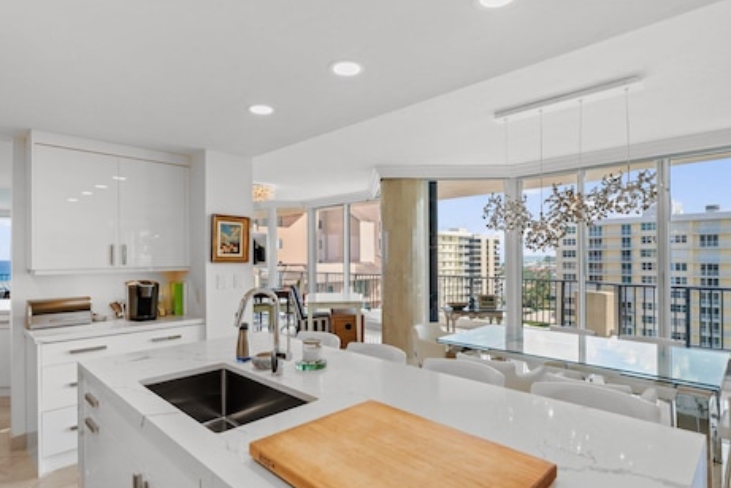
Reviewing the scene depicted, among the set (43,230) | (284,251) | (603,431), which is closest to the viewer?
(603,431)

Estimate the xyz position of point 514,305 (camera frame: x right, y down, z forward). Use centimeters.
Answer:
(187, 77, 534)

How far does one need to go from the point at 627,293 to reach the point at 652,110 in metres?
2.20

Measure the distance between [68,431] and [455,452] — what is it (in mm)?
2839

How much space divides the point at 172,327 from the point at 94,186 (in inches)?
46.9

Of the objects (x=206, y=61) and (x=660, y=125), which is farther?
(x=660, y=125)

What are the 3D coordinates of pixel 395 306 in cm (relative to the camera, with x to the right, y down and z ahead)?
(37, 79, 534)

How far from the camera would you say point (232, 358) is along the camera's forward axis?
2.00 m

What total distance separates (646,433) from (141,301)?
10.6ft

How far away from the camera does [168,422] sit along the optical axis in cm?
126

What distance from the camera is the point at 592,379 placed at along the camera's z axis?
322 cm

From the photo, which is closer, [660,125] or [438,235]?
[660,125]

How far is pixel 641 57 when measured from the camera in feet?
7.83

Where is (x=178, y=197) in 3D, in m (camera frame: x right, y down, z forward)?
(-1.59, -0.39, 3.63)

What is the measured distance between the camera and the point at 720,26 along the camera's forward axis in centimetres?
205

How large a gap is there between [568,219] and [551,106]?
3.01 ft

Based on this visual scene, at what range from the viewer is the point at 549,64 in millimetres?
2441

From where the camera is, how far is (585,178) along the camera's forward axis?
4921 millimetres

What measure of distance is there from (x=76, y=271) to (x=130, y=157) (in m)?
0.95

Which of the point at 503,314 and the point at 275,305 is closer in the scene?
the point at 275,305

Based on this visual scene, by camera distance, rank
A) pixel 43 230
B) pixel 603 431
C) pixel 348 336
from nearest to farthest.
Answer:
1. pixel 603 431
2. pixel 43 230
3. pixel 348 336

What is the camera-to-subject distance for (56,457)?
8.87ft

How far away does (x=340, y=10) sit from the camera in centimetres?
152
